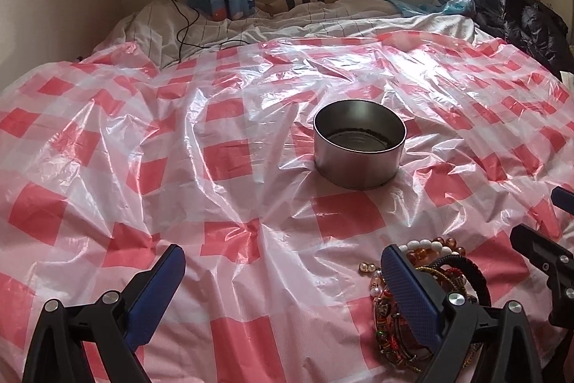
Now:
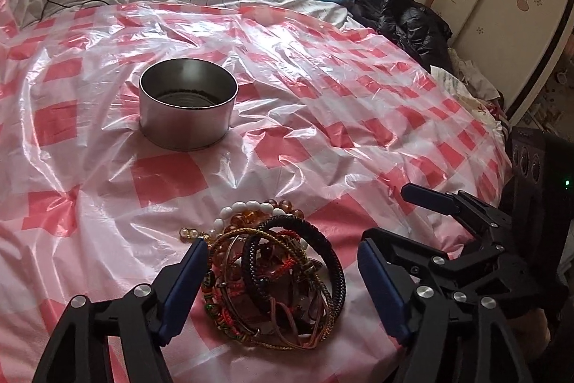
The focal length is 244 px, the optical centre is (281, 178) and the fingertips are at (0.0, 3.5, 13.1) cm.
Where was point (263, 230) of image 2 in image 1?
[436, 268]
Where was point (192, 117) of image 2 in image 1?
[369, 159]
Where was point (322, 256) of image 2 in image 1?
[476, 291]
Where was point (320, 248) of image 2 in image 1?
[476, 284]
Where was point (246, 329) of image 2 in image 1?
[405, 354]
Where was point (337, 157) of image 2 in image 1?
[494, 193]
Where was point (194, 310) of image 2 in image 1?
[364, 335]
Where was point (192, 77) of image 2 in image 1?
[359, 117]
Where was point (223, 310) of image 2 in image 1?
[391, 337]
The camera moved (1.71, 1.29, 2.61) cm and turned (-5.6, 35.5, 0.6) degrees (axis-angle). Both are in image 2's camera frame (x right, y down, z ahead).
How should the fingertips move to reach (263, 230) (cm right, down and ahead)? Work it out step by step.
In image 1: (436, 268)
Lens distortion: too large to triangulate
Depth by eye: about 14.0 cm
Right of the camera = (x - centre x) * depth / focal length = (263 - 281) * 14.0 / 244 = -1.0 cm
Down from the camera = (y - centre y) * depth / focal length = (230 - 178) * 14.0 / 244 = 3.0 cm
Offset = (right, down, depth) - fingertips = (-1.0, 3.0, 14.0) - (0.0, 3.5, 13.1) = (-1.0, -0.5, 0.9) cm
Between the fingers? maybe
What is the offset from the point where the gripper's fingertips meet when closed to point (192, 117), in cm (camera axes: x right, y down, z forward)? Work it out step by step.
In image 1: (369, 159)
Lens distortion: too large to triangulate
Depth by eye: about 18.7 cm
Right of the camera: about -7.3 cm
Down from the camera: about -5.1 cm
Offset = (right, down, depth) - fingertips = (-7.3, -5.1, 18.7) - (0.0, 3.5, 13.1) = (-7.3, -8.6, 5.6) cm
Between the fingers? no
